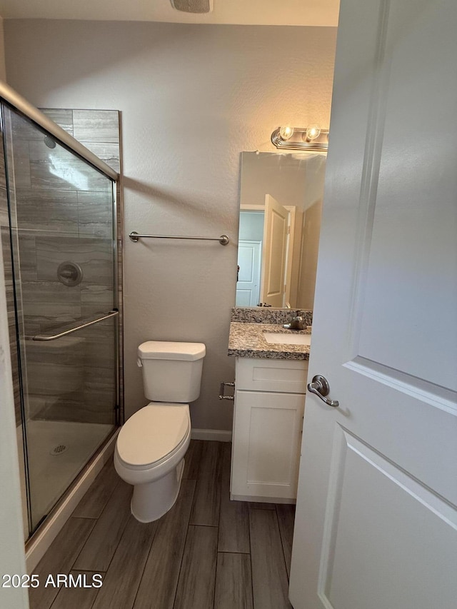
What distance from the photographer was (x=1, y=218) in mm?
1147

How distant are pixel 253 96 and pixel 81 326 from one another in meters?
1.72

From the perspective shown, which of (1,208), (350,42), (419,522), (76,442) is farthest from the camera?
(76,442)

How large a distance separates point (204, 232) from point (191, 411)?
50.4 inches

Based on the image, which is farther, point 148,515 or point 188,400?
point 188,400

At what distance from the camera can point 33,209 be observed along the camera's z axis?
132 cm

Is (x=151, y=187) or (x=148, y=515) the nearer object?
(x=148, y=515)

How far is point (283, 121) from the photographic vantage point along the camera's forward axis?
5.35ft

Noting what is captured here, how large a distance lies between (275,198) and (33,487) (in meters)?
1.98

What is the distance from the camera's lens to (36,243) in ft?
4.48

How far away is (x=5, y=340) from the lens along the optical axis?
43 cm

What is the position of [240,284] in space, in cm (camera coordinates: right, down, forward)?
(9, -14, 178)

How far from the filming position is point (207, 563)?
1120 millimetres

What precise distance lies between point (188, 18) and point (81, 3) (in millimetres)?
584

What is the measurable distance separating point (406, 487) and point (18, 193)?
1.79 meters

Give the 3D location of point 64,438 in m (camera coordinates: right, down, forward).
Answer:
(-0.93, 0.76, 1.49)

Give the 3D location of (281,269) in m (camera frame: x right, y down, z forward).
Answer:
(0.36, -0.24, 1.77)

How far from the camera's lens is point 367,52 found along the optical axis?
65 centimetres

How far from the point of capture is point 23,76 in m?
1.62

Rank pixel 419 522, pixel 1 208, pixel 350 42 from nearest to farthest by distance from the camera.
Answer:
pixel 419 522 < pixel 350 42 < pixel 1 208

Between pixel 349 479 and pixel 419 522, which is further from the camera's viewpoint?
pixel 349 479

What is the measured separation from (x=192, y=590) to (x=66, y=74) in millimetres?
2740

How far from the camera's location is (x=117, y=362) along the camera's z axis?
1.86m
